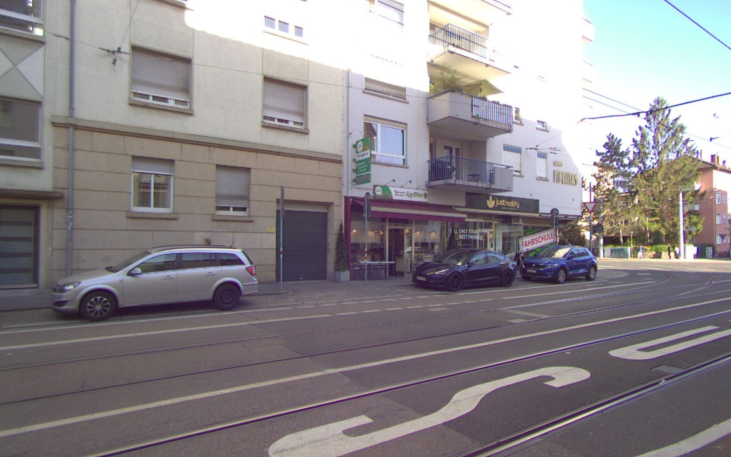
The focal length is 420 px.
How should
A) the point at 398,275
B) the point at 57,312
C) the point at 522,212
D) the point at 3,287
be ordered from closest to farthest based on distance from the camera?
the point at 57,312 → the point at 3,287 → the point at 398,275 → the point at 522,212

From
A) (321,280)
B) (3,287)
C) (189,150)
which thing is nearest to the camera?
(3,287)

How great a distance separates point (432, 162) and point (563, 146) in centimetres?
1146

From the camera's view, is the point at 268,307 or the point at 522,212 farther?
the point at 522,212

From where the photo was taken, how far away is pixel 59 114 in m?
11.5

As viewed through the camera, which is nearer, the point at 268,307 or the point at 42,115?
the point at 268,307

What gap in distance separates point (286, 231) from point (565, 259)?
1201 cm

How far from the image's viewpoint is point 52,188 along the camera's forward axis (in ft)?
36.9

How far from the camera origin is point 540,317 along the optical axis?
8192 millimetres

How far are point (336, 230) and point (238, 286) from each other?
20.8 ft

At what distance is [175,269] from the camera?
9.60 m

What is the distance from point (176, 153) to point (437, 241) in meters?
12.6

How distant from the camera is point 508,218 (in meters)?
23.7

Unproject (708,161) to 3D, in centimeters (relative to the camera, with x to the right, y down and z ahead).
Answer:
(4721, -879, 5825)

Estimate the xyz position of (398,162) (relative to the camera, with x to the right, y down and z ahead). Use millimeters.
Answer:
(1448, -2786, 18343)

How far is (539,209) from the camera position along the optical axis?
953 inches

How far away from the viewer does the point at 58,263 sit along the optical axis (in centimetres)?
1145

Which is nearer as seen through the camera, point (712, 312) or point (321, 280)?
point (712, 312)

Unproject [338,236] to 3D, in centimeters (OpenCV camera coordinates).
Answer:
(-105, 30, 1633)

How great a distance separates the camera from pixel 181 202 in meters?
13.3

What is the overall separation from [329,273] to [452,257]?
478 centimetres

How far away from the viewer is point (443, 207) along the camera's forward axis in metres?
19.4

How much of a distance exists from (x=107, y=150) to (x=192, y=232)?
3297mm
